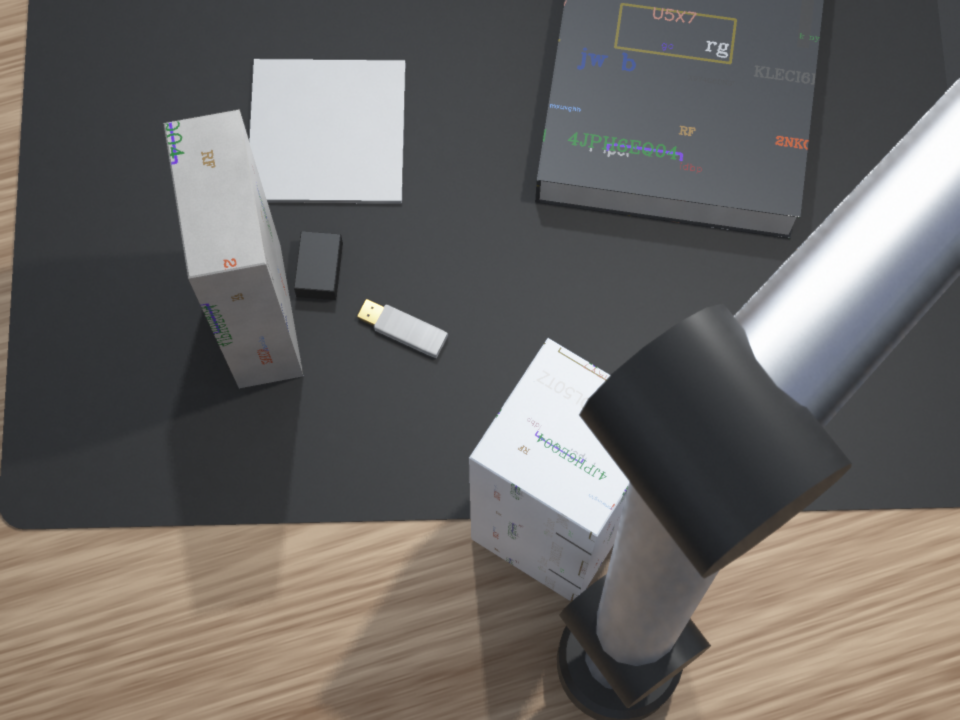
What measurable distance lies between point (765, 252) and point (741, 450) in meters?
0.61

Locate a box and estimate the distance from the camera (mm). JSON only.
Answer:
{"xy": [233, 247], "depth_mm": 858}

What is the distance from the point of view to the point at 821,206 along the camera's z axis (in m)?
1.07

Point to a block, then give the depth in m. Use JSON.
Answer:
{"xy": [318, 265], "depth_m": 1.039}

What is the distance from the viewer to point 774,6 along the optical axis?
1070 mm

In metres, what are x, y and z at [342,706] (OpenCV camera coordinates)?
(-0.077, 0.193, 0.980)

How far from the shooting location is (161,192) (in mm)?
1071

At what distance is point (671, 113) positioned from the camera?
3.440ft

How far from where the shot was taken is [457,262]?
105.7 cm

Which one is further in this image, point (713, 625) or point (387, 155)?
point (387, 155)

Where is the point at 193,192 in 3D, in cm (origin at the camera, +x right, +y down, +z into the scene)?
(-14.1, -8.3, 86.7)

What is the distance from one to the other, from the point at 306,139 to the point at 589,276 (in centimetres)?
19.3

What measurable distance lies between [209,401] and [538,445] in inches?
10.90

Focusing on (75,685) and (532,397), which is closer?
(532,397)

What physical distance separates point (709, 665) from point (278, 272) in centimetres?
32.6

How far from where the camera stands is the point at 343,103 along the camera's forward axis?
3.555 ft

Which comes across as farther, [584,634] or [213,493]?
[213,493]

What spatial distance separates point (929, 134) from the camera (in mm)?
519

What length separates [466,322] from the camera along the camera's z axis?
104.6 centimetres
